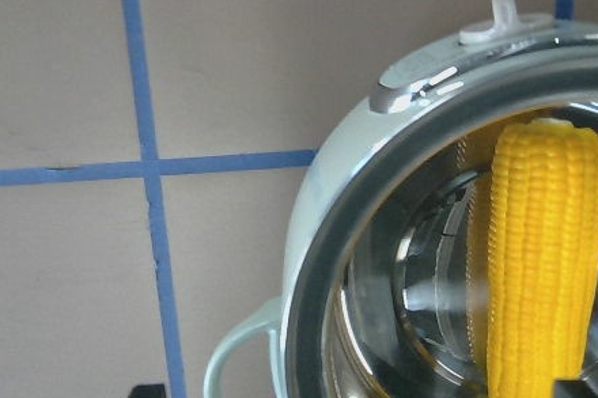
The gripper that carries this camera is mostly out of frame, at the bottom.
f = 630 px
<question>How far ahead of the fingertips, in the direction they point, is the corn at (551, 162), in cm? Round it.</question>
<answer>11 cm</answer>
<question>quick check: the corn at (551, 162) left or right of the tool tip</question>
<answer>Right</answer>
